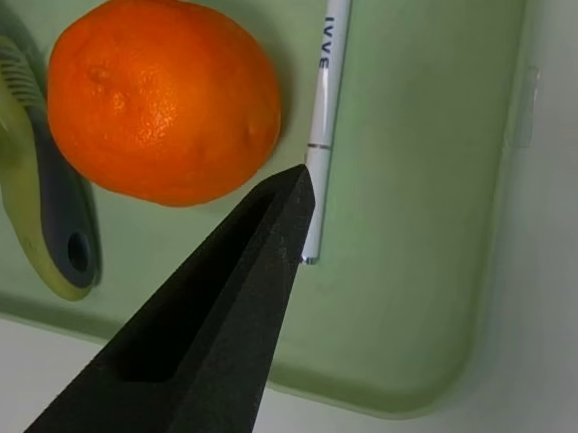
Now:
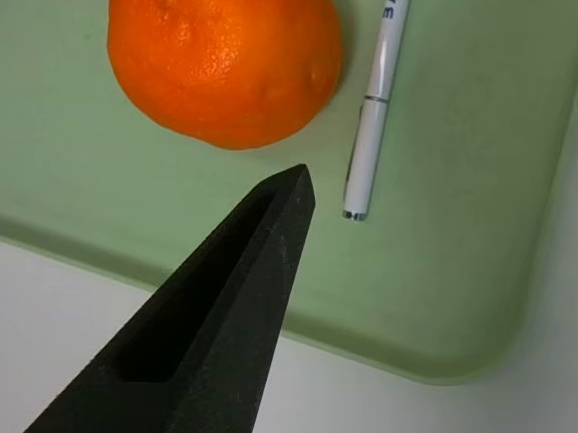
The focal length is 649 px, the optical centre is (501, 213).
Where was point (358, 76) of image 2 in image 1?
[300, 124]
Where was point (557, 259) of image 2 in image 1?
[503, 288]
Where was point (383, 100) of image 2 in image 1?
[325, 146]
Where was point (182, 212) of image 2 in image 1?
[141, 268]
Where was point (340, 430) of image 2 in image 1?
out of view
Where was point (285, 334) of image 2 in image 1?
hidden
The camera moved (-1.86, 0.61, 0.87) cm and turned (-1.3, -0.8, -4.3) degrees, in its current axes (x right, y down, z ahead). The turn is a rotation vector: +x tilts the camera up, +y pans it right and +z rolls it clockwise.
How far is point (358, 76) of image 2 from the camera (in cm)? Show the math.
Match in image 1: (300, 124)
Lens distortion: small
Without the rotation = (300, 124) rotated by (1.3, 0.8, 4.3) degrees = (317, 95)
Parallax in x = 317 - 358 = -41 px
Pixels from centre = 317 - 501 = -184 px
Depth = (focal length * move right - pixels from centre * move ahead) / parallax = (649 * (-1.86) - (-184) * 0.87) / (-41) = (-1207.14 - (-160.08)) / (-41) = -1047.06 / (-41) = 25.5 cm
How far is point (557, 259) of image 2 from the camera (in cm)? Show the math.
Match in image 1: (503, 288)
Lens distortion: small
Without the rotation = (503, 288) rotated by (1.3, 0.8, 4.3) degrees = (507, 273)
Parallax in x = 507 - 557 = -50 px
Pixels from centre = 507 - 501 = 6 px
Depth = (focal length * move right - pixels from centre * move ahead) / parallax = (649 * (-1.86) - 6 * 0.87) / (-50) = (-1207.14 - 5.22) / (-50) = -1212.36 / (-50) = 24.2 cm
